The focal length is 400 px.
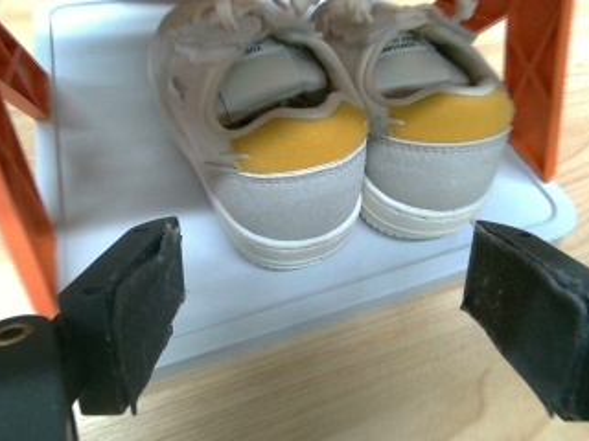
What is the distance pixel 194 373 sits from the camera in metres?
0.15

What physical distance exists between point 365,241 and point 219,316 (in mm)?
71

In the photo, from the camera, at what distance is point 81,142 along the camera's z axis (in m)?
0.20

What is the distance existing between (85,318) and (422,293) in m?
0.14

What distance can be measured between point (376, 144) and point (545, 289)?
0.09 meters

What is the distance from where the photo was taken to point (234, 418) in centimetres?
14.2

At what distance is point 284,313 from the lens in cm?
15.7

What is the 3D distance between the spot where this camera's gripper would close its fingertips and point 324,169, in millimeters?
32

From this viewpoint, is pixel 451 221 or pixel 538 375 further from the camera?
pixel 451 221

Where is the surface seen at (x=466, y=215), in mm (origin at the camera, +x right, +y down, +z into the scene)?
(72, -2, 170)

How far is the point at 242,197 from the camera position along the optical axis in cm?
14.1

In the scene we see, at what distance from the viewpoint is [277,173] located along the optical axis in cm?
13.2

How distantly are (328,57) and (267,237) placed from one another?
70 mm

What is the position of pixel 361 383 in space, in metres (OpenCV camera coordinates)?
(0.026, 0.062, 0.153)

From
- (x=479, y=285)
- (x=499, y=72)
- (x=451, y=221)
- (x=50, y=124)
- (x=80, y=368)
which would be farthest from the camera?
(x=499, y=72)

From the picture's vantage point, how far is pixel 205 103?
0.462 feet

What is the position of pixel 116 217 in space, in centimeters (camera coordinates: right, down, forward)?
(-7.8, -0.1, 17.4)

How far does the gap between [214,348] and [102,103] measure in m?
0.15

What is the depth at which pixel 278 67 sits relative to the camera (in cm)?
14.4

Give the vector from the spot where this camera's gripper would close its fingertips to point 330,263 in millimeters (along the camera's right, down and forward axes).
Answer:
(8, 11, 58)

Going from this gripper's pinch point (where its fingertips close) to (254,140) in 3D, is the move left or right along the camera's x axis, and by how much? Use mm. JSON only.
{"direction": "left", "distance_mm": 20}

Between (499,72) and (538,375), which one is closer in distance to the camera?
(538,375)

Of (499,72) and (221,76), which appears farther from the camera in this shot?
(499,72)

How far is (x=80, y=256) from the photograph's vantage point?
0.16 meters

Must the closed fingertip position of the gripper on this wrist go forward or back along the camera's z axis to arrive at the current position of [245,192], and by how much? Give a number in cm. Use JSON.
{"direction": "forward", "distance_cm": 2.5}

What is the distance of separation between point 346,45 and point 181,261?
10.9cm

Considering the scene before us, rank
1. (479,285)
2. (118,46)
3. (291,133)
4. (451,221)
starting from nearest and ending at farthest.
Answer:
1. (479,285)
2. (291,133)
3. (451,221)
4. (118,46)
